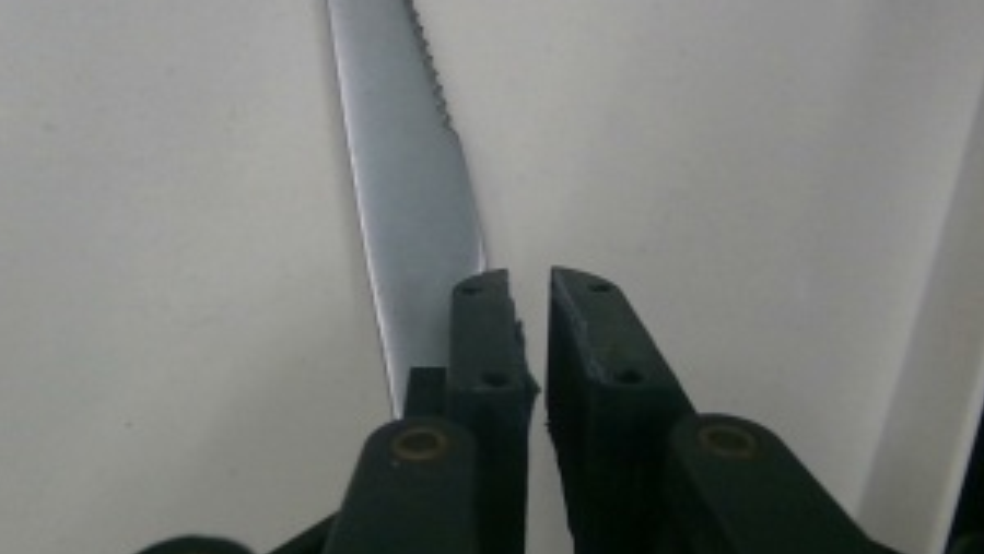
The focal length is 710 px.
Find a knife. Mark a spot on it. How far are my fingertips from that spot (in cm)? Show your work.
Where the fingertips would meet: pixel (532, 326), depth ≈ 11.4 cm
Knife: pixel (418, 208), depth ≈ 12.8 cm
Ahead = object depth - fingertip depth = 12.8 - 11.4 = 1.4 cm
Right of the fingertips ≈ -1.9 cm
Down from the fingertips ≈ -2.0 cm
Distance = √(ahead² + right² + down²) = √(1.4² + (-1.9)² + (-2.0)²) = 3.1 cm
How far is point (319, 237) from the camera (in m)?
0.129
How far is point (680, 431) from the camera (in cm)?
7.0
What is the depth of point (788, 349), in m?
0.139
